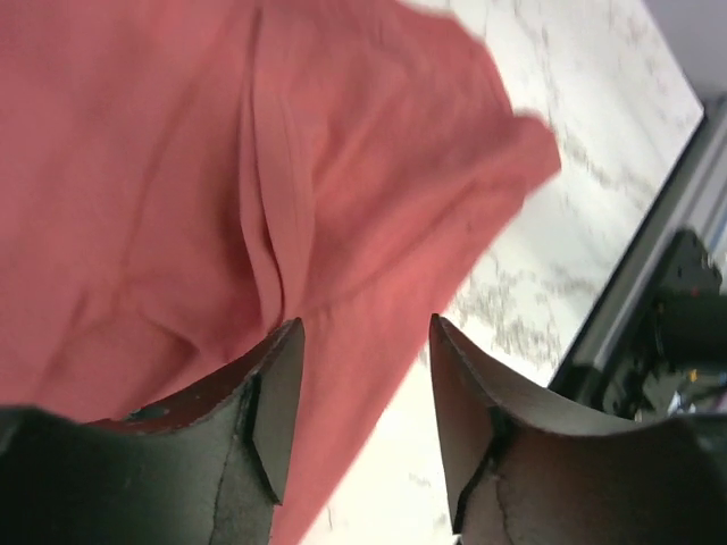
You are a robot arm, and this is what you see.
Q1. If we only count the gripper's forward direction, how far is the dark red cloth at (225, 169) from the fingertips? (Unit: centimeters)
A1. About 10.0 cm, forward only.

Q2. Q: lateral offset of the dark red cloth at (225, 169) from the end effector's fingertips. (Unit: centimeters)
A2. 7.0 cm left or so.

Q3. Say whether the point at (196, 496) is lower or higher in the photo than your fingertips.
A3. The point at (196, 496) is lower in the photo.

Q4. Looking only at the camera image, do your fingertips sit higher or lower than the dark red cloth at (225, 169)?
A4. The fingertips are lower in the camera image.

